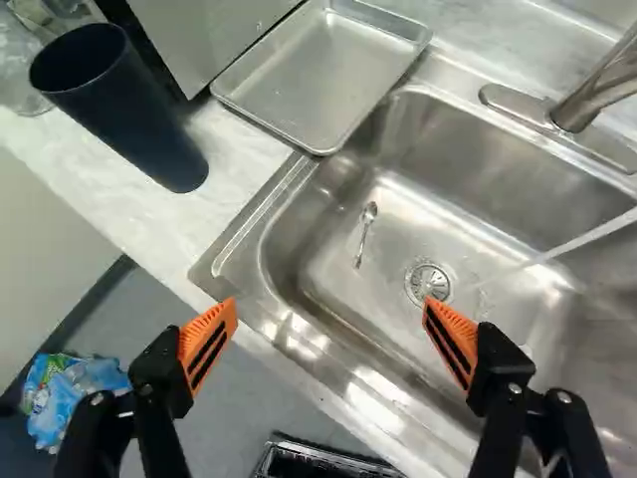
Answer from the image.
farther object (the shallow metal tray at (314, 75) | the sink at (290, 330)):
the shallow metal tray
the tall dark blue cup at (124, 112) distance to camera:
207 mm
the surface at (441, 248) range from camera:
505 mm
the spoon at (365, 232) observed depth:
522 mm
